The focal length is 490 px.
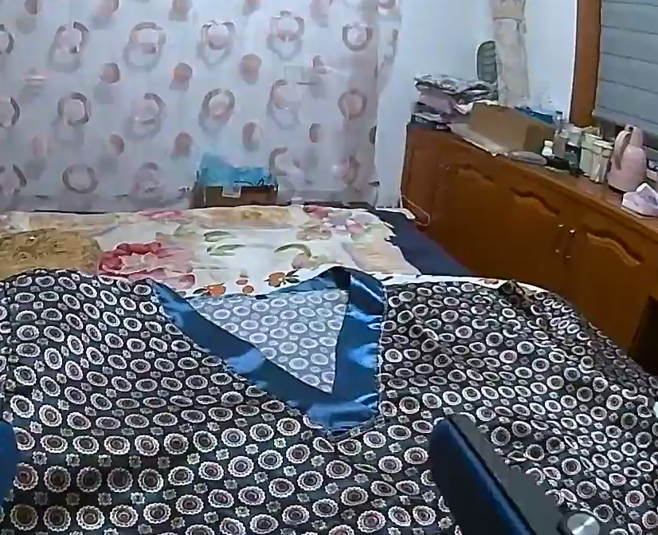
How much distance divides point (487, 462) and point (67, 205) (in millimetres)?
2171

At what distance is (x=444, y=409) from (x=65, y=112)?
6.489 ft

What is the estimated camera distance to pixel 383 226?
1561 mm

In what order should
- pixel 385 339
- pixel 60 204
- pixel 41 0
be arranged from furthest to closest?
pixel 60 204, pixel 41 0, pixel 385 339

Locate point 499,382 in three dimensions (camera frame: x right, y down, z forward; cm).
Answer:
(14.9, 9.4, 39.7)

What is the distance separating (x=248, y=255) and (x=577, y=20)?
1709 millimetres

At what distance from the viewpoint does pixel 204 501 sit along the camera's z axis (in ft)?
0.80

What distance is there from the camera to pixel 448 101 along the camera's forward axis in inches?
81.56

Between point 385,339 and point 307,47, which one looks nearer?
point 385,339

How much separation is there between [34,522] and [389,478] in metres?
0.21

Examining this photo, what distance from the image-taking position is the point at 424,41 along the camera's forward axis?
218.7cm

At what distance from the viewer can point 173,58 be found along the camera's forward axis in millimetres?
1850

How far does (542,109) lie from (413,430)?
1995 millimetres

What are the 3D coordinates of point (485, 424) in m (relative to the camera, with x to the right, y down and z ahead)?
(0.122, 0.114, 0.346)

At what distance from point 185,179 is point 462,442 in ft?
6.88

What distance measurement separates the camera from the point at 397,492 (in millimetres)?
273

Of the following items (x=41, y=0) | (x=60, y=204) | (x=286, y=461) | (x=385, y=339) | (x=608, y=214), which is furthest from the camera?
(x=60, y=204)

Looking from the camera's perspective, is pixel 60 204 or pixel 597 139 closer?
pixel 597 139

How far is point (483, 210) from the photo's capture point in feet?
6.15

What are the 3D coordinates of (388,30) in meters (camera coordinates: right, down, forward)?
(0.319, -1.084, 2.101)

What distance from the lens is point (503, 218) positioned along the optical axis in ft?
5.78

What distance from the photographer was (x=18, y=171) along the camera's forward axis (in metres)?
1.78

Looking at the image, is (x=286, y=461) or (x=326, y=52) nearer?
(x=286, y=461)
